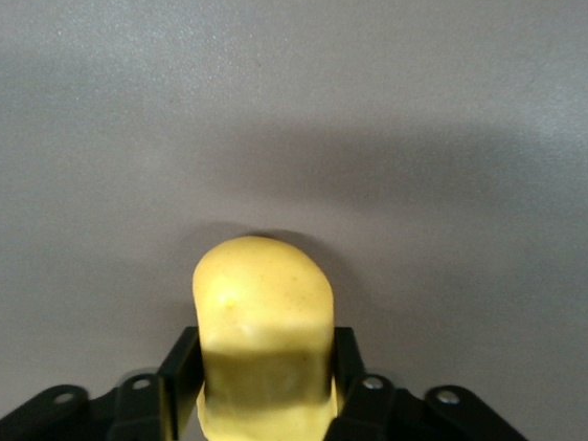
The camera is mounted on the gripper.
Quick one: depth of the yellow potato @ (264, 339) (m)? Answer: 0.135
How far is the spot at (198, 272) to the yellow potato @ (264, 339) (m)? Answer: 0.035
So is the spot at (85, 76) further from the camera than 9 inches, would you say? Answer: No.
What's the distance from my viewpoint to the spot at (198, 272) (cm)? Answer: 14.9
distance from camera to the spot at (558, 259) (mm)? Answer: 160
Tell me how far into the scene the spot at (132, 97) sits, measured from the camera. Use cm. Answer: 15.0
